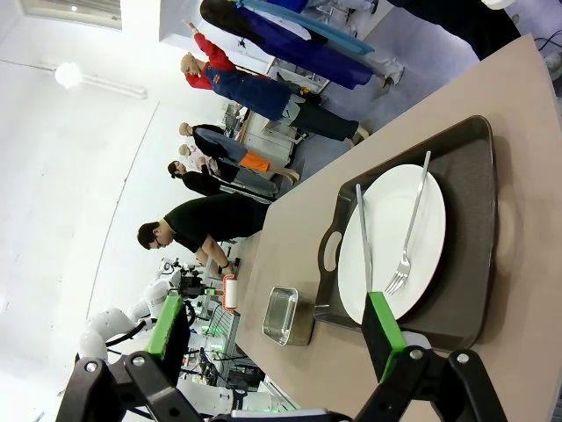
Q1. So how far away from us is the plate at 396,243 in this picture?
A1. Looks like 0.46 m.

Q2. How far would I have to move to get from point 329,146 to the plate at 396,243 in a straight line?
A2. I get 2.82 m.

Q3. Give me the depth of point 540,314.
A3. Roughly 0.22 m.

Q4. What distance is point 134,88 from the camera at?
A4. Roughly 4.51 m from the viewpoint.

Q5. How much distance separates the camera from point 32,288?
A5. About 3.71 m.

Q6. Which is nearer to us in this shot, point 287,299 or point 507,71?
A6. point 507,71

